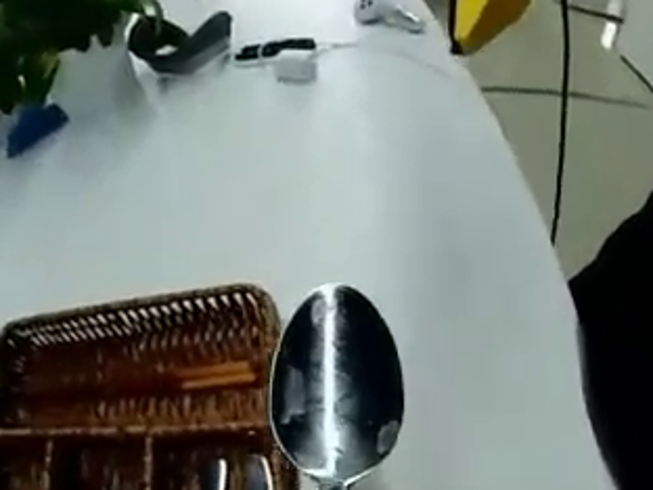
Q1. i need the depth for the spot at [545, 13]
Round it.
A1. The spot at [545, 13] sits 242 centimetres from the camera.

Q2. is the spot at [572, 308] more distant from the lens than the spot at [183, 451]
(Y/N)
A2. Y

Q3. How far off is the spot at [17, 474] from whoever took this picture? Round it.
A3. The spot at [17, 474] sits 26 centimetres from the camera.

